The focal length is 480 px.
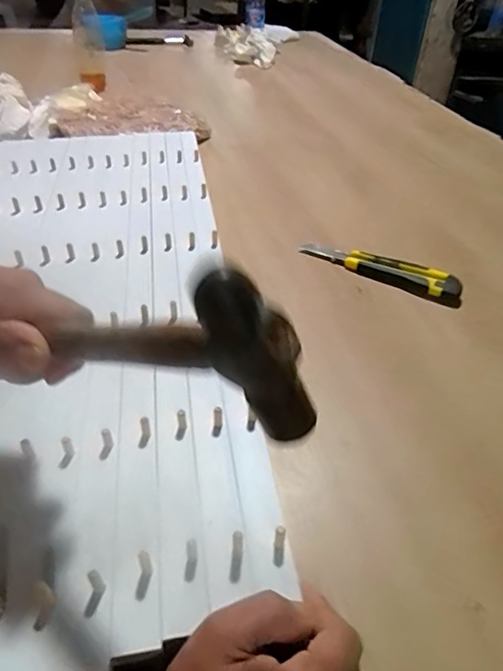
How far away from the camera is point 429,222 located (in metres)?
0.742

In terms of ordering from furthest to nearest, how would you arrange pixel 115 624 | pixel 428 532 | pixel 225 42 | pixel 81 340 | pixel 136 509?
pixel 225 42 → pixel 428 532 → pixel 136 509 → pixel 115 624 → pixel 81 340

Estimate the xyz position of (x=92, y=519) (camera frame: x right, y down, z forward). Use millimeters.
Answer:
(-97, 112, 294)

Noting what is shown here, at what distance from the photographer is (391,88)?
129.8 centimetres

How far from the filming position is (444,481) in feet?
1.234

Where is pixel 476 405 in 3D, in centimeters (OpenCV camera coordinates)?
(20.2, 6.3, 43.5)

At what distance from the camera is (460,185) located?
821 mm

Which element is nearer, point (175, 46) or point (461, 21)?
point (175, 46)

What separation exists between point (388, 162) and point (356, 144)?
103 mm

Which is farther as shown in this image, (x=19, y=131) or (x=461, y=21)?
(x=461, y=21)

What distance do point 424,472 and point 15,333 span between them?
0.313m

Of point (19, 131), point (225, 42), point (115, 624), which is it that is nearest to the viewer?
point (115, 624)

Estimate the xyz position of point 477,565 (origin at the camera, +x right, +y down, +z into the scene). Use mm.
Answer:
(152, 155, 326)

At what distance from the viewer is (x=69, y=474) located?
0.318 metres

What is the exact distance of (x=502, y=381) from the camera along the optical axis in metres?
0.457

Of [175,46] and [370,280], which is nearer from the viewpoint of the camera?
[370,280]

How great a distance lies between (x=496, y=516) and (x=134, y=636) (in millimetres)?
261

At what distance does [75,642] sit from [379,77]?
151.0 cm

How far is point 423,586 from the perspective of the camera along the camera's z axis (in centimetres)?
31.8

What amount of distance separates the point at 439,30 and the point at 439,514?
2346 millimetres

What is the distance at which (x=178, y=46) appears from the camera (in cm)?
158.7

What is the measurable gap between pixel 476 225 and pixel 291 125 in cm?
49.3

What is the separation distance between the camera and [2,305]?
0.236m
